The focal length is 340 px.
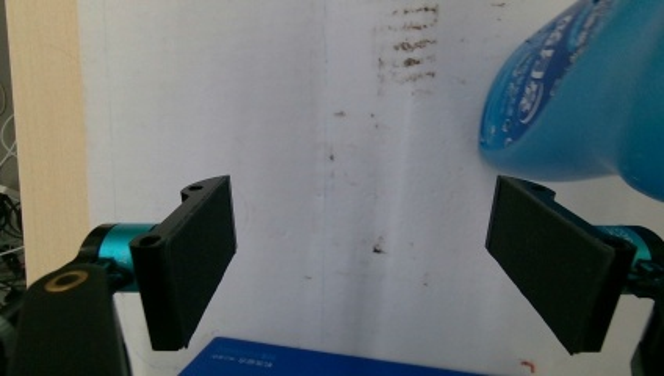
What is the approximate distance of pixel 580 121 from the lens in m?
0.118

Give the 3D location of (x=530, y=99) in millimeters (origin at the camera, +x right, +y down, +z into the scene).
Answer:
(92, -41, 157)

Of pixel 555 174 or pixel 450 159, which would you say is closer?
pixel 555 174

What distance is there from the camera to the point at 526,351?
242mm

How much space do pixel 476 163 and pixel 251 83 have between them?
0.173 m

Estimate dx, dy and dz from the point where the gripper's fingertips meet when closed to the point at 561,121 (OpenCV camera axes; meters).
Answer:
(0.079, -0.033, 0.017)

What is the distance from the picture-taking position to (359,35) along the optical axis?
0.783 ft

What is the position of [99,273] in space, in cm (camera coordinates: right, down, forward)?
(-4.5, 1.6, 6.5)

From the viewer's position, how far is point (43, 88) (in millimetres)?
307

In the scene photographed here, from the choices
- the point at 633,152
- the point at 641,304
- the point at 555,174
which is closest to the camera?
the point at 633,152

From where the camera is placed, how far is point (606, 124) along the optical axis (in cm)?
10.2

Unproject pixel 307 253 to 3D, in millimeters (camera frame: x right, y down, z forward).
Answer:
(-19, 50, 260)

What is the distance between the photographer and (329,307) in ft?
0.860

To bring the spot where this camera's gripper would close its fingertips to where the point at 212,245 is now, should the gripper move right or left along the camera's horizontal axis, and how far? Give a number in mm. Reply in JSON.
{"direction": "left", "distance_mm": 42}

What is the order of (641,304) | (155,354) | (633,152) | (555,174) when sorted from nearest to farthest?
(633,152)
(555,174)
(641,304)
(155,354)

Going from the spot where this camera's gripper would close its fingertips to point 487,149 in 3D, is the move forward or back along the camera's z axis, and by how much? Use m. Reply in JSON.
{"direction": "forward", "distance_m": 0.100}

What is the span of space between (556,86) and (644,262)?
85 mm

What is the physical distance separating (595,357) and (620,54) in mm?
232

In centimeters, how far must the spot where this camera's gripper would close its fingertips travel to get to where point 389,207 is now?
13.8

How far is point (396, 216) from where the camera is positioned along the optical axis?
247mm

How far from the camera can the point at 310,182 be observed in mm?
254

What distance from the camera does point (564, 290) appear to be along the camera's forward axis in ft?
0.251

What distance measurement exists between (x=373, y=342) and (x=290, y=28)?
0.793ft

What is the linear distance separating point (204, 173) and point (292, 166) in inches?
2.82

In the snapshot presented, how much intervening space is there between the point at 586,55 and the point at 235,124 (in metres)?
0.216

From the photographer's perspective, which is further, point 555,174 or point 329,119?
point 329,119

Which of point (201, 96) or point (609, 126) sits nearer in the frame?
point (609, 126)
